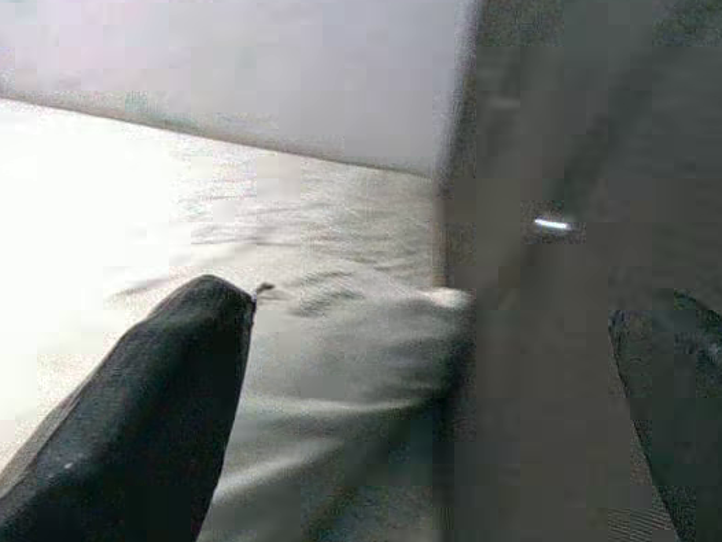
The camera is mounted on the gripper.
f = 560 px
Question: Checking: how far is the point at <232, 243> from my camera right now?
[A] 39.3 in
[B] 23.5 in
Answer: [A] 39.3 in

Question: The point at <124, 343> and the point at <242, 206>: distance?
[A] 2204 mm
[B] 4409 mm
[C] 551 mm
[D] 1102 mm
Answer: [D] 1102 mm

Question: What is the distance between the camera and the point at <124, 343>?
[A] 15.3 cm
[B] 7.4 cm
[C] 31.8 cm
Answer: [B] 7.4 cm

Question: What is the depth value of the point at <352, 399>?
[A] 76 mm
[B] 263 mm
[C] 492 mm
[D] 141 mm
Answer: [C] 492 mm

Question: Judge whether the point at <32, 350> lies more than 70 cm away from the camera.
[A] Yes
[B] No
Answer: [B] No

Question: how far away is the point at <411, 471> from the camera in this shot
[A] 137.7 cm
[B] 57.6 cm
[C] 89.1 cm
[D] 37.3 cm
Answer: [B] 57.6 cm

